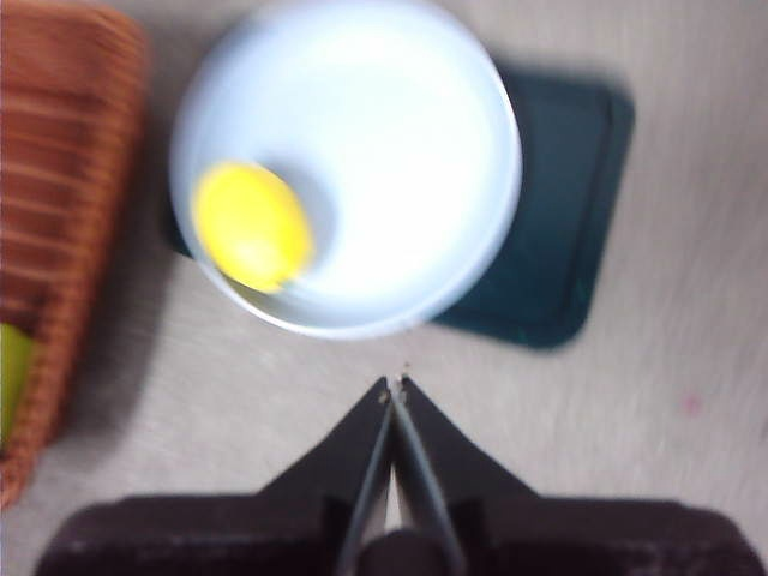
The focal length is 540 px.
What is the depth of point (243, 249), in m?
0.28
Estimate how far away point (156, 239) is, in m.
0.35
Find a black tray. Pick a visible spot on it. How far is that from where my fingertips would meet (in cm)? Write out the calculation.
Where the fingertips would meet: at (393, 390), depth: about 13.4 cm
Black tray: at (563, 240), depth: about 30.4 cm
Ahead = object depth - fingertip depth = 30.4 - 13.4 = 17.0 cm
Right of the fingertips: about 9.5 cm
Down from the fingertips: about -5.2 cm
Distance = sqrt(ahead^2 + right^2 + down^2) = sqrt(17.0^2 + 9.5^2 + (-5.2)^2) = 20.2 cm
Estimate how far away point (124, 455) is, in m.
0.33
